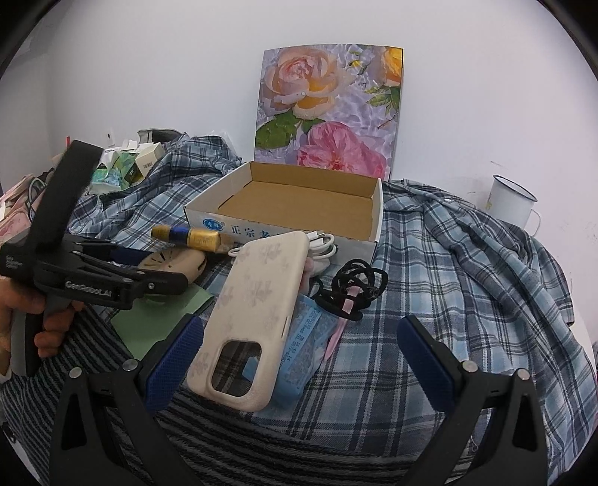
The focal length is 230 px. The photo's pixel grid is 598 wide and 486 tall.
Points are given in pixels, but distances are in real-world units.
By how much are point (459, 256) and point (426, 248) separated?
0.159ft

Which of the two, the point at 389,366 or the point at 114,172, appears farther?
the point at 114,172

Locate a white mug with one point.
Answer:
[512,206]

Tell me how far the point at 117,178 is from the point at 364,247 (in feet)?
1.638

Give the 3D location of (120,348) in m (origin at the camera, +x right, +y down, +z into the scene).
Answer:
(-0.150, 0.084, 0.136)

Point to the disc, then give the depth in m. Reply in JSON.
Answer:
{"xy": [176, 262], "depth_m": 0.190}

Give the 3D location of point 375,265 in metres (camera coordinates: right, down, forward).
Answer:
(0.082, 0.018, 0.234)

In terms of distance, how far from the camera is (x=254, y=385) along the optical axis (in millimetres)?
105

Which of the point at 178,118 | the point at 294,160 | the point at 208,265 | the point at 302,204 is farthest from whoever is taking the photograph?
the point at 178,118

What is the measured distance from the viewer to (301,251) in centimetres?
17.4

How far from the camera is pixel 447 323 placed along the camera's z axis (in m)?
0.170

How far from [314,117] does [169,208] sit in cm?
31.4

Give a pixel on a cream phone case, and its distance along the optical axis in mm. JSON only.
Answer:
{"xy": [254, 310], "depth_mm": 148}

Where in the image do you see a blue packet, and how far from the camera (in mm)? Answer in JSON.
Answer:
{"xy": [307, 337], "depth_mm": 140}

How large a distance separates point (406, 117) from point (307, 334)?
43.9cm

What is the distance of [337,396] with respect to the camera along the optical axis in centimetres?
13.0

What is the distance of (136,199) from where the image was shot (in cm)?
33.7

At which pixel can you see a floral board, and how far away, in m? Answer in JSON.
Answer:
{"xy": [329, 108], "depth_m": 0.371}

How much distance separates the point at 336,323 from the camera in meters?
0.163

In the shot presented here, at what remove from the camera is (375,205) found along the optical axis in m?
0.303

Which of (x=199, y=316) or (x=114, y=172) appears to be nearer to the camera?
(x=199, y=316)

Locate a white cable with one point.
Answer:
(321, 243)

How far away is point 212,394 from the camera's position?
0.109m
